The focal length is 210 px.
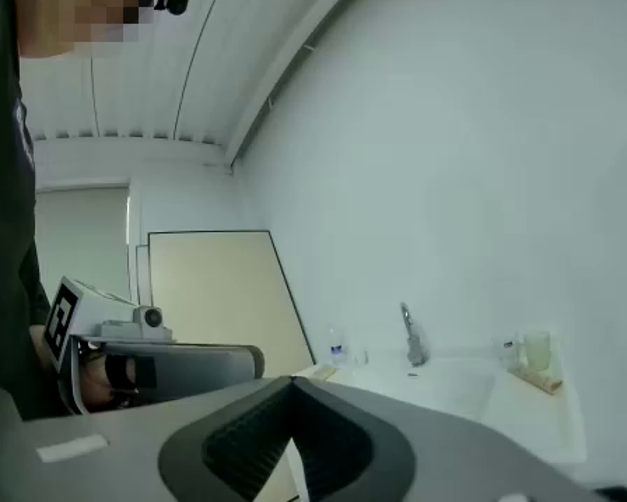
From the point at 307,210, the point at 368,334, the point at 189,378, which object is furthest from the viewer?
the point at 307,210

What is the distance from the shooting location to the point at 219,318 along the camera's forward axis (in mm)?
1127

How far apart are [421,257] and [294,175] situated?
0.985 meters

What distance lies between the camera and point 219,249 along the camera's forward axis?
1319 mm

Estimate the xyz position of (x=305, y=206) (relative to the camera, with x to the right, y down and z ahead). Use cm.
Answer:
(-4.7, -28.4, 132.5)

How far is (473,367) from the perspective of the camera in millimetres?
559

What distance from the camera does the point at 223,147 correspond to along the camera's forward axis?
207.5cm

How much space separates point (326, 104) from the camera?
1.176 m

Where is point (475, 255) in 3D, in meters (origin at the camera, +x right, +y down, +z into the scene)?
(0.571, 0.005, 0.653)

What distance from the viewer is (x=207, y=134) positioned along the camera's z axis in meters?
1.874

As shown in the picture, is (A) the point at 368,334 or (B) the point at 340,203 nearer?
(A) the point at 368,334

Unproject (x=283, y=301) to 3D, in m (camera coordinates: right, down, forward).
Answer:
(-0.205, 0.344, 1.401)

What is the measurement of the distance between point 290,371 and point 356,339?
0.500 metres

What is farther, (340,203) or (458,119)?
(340,203)

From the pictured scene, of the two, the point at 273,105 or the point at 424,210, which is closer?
the point at 424,210

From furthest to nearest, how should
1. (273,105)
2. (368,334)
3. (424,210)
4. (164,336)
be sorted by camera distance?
(273,105)
(368,334)
(424,210)
(164,336)

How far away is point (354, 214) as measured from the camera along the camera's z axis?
1052 millimetres

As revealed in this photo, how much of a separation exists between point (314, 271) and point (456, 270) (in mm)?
782

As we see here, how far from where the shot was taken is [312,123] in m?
1.269

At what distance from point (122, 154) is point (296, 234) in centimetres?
181.5

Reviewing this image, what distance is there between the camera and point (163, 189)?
1566 millimetres

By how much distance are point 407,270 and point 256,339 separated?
0.937 meters

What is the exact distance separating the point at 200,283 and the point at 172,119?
1611mm
